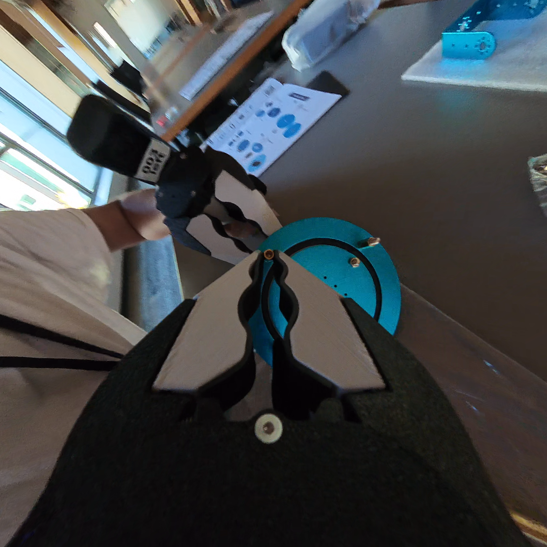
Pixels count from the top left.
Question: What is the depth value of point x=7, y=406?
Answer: About 21.1 cm.

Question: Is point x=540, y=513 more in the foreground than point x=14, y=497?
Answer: Yes.

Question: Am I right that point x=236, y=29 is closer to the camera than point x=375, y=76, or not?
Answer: No.

